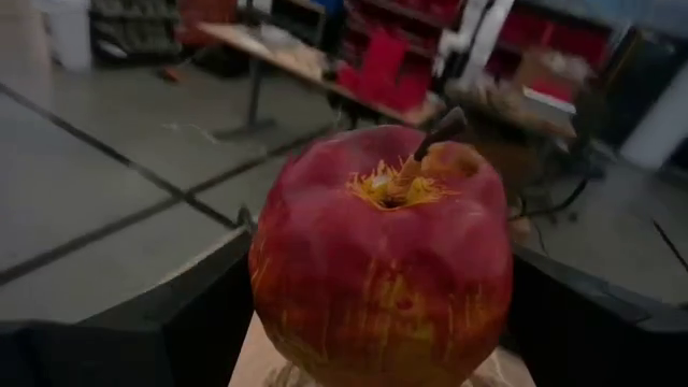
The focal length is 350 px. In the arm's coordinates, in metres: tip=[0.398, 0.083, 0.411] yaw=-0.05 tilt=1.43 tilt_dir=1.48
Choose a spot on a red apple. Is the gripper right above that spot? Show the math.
Red apple: pixel (382, 253)
Going straight down, the gripper lands at: (378, 257)
Error right in the image ≈ -0.008 m
Error up in the image ≈ -0.022 m
Image right, in the arm's axes = (cos(yaw), sin(yaw)) = (cos(-0.05), sin(-0.05)) = (0.999, -0.050)
Image up, in the arm's axes = (-sin(yaw), cos(yaw)) = (0.050, 0.999)
Move = error right × image right + error up × image up = -0.008 × (0.999, -0.050) + (-0.022) × (0.050, 0.999) = (-0.009, -0.022) m
Goal = tip + move = (0.398, 0.083) + (-0.009, -0.022) = (0.389, 0.061) m
Distance to move = √((-0.009)² + (-0.022)²) = 0.024 m
Lined up (within 0.02 m)? 0.024 ≥ 0.02, so no
